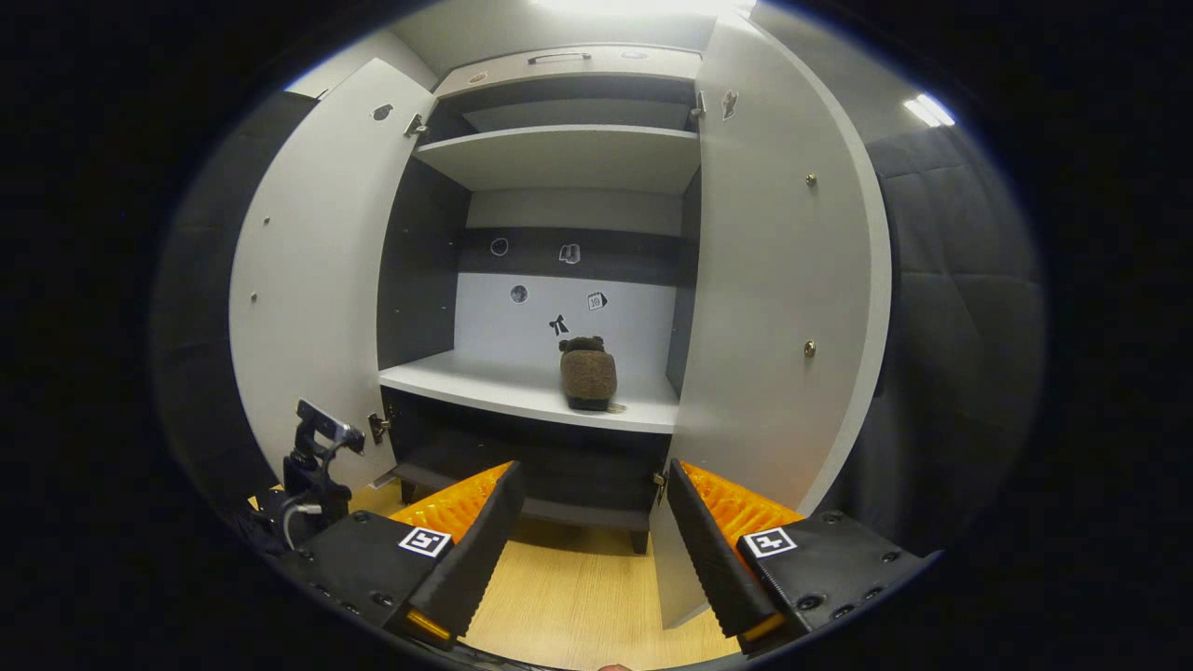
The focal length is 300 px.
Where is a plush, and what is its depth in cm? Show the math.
Pixel: (585, 362)
Edge pixels: (562, 376), (615, 372)
Size in the image = sqrt((615 - 562)^2 + (376 - 372)^2) = 53 px
Actual size ≈ 7.0 cm
Depth = focal length * actual size / size in the image = 300 * 7.0 / 53 = 39.6 cm
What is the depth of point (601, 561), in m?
0.366
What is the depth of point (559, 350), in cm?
63.7
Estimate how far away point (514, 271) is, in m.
0.611
